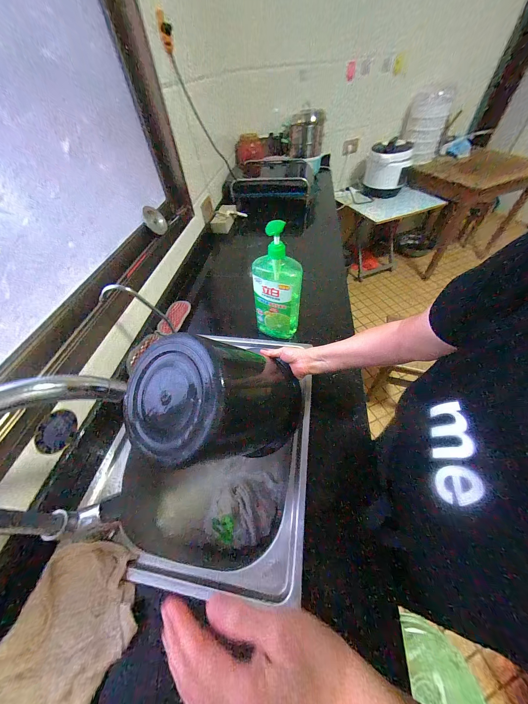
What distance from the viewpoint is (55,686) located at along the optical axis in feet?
0.945

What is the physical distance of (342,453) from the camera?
1.500 ft

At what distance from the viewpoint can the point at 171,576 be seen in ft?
1.151

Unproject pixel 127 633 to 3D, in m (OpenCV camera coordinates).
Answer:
(-0.183, 0.379, 0.312)

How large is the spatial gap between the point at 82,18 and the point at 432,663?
157.7 centimetres

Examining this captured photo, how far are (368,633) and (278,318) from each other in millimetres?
529

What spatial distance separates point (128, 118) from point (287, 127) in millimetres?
959

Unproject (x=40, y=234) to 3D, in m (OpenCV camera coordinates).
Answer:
(-0.416, -0.219, 0.430)

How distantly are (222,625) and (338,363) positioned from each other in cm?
37.0

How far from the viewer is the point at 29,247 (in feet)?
1.361

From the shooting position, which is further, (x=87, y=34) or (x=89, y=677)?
(x=87, y=34)

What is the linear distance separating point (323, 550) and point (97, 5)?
1134 millimetres

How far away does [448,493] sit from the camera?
193 millimetres

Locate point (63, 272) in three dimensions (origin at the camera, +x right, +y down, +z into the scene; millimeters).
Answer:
(-405, -160, 467)

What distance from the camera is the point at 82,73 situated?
1.620 ft

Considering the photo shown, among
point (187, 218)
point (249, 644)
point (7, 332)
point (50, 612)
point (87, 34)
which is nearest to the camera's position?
point (249, 644)

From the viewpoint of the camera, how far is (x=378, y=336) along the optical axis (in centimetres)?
40.0

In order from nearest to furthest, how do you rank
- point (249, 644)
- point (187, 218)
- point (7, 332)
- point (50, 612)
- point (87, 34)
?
point (249, 644) < point (50, 612) < point (7, 332) < point (87, 34) < point (187, 218)

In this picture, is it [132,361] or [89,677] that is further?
[132,361]

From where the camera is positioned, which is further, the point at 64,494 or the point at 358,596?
the point at 64,494

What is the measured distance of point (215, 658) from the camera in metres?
0.157

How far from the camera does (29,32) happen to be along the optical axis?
0.400m

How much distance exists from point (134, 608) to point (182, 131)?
1235 mm
